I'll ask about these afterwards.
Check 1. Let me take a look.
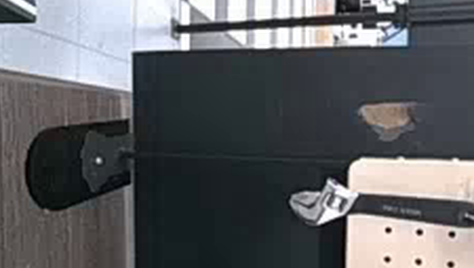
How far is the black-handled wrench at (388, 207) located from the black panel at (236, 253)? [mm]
229 mm.
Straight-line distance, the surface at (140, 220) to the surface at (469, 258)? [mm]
373 mm.
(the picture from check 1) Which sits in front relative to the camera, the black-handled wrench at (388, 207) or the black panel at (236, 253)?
The black-handled wrench.
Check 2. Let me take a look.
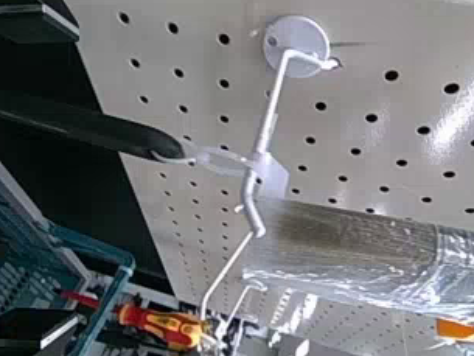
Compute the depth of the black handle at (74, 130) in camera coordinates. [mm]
129 mm.
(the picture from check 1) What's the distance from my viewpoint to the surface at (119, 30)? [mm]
1479 mm.
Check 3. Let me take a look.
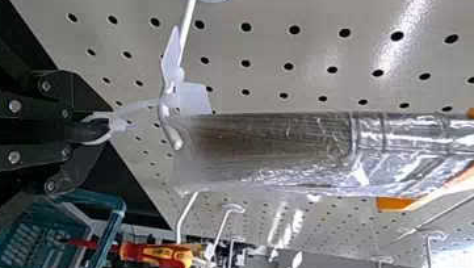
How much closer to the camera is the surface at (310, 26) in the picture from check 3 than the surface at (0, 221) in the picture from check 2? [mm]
272 mm.
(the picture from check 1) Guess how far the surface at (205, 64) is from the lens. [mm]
560 mm.
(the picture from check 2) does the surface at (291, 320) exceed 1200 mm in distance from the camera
No.
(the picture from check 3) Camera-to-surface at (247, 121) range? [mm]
95 mm.
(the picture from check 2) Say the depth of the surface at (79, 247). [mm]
425 mm.
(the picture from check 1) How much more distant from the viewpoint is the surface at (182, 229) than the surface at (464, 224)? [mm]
210 mm.
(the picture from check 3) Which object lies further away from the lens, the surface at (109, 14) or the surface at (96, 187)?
The surface at (96, 187).
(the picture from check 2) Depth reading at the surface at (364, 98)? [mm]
179 mm.
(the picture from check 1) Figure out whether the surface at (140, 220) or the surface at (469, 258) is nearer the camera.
The surface at (469, 258).
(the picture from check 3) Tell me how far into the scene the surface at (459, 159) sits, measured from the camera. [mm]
85 mm.
